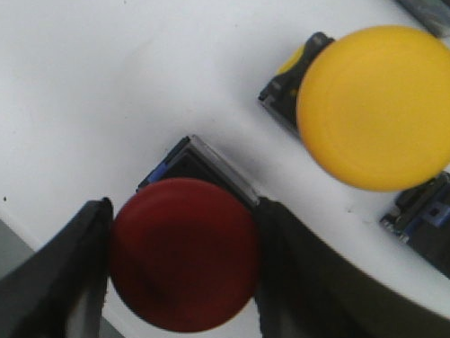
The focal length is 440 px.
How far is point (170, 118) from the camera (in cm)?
18.0
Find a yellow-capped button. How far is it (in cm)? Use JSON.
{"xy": [383, 110], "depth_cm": 10.0}
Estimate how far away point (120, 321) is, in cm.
19.0
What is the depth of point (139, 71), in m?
0.179
